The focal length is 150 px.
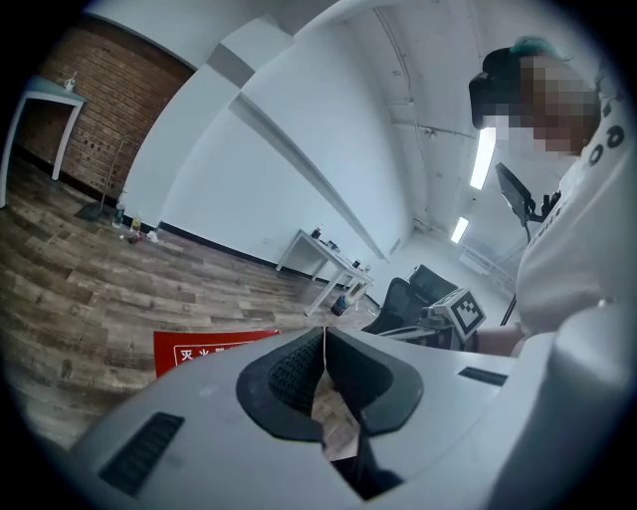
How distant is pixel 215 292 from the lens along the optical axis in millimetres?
1066

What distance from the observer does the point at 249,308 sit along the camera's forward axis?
1193 mm

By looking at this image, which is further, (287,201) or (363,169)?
(363,169)

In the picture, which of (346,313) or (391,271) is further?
(391,271)

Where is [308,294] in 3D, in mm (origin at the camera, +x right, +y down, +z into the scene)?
(-208, 596, 2256)

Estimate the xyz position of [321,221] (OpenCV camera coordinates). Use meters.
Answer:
(0.005, -0.535, 2.348)

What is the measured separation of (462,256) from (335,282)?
4.258 metres

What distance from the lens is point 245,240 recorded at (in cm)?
175.6

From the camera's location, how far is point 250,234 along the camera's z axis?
175.5 cm

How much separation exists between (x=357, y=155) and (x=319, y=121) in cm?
76.2

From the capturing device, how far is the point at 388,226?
3494 mm

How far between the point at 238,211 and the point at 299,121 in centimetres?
115.6

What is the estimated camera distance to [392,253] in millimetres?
4578

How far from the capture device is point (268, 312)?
1.320 metres

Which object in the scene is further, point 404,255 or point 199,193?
point 404,255

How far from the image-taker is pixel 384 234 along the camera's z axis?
11.704 feet

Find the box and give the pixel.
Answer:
[209,351]

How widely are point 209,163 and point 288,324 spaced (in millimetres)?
1706
